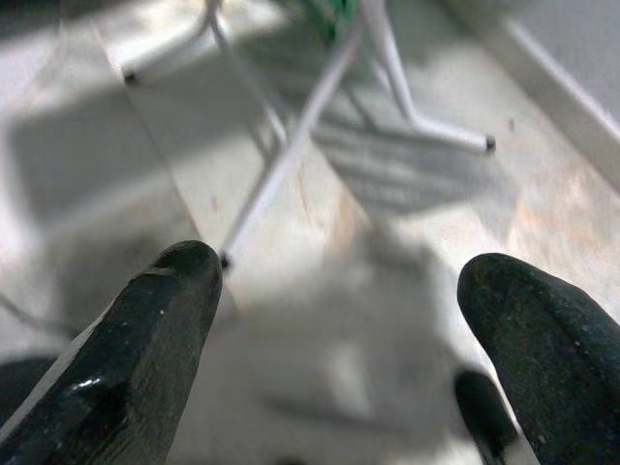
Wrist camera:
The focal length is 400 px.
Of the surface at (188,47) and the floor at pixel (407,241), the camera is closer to the floor at pixel (407,241).
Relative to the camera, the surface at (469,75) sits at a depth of 87.6 cm.
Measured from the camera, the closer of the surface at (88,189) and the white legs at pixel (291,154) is the white legs at pixel (291,154).
